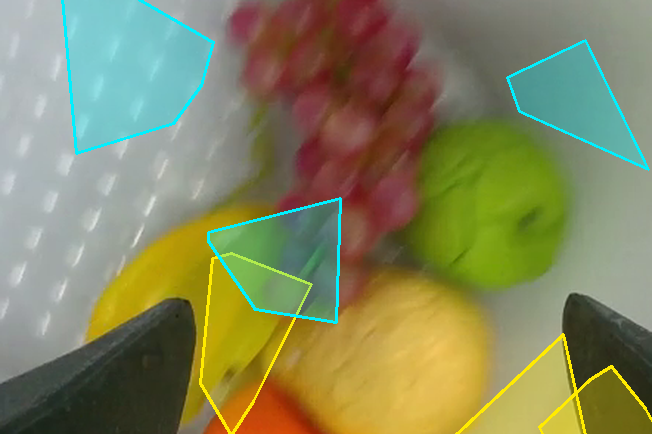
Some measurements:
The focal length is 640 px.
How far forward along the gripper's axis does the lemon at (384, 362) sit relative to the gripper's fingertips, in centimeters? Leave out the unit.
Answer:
2.7
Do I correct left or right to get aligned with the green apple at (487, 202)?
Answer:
right
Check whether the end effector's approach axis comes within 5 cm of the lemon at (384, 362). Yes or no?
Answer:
no
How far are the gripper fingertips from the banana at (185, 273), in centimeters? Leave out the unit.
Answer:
11.0
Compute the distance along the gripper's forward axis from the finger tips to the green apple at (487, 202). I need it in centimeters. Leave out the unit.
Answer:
6.9
